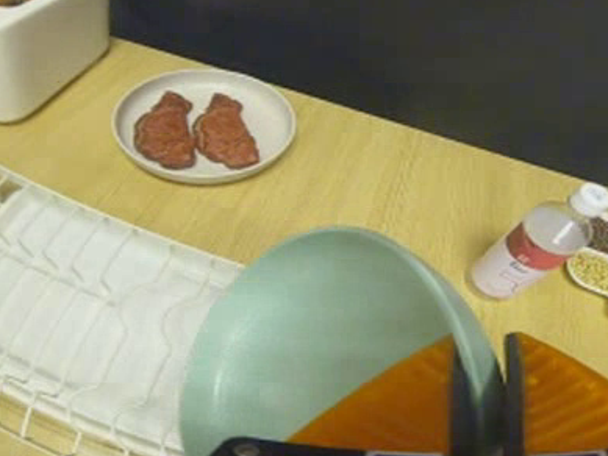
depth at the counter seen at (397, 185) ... 0.563 m
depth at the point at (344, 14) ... 0.554 m
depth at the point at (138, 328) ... 0.414 m
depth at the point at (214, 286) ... 0.448 m
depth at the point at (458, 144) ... 0.617 m
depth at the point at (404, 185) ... 0.564 m
